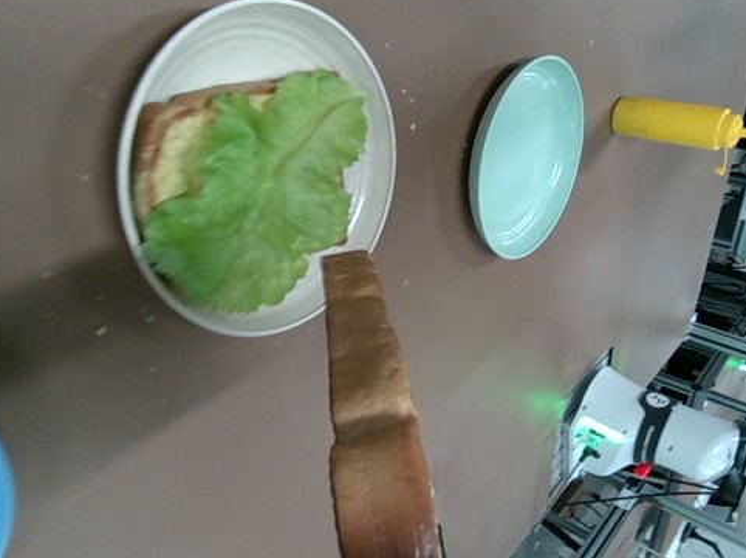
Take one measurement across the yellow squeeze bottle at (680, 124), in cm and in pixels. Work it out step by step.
True size ≈ 15.8 cm
Edge pixels: (617, 99), (734, 146)
Apparent size = √((734 − 617)² + (146 − 99)²) = 126 px
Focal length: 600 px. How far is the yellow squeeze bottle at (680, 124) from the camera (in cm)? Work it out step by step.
Distance = focal length × true size ÷ apparent size = 600 × 15.8 ÷ 126 = 75.2 cm
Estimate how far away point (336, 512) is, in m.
0.113
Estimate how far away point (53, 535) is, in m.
0.352
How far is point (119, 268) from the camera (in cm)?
33.3
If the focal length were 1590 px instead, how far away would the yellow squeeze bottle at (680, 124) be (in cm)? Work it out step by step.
Distance = focal length × true size ÷ apparent size = 1590 × 15.8 ÷ 126 = 199.4 cm
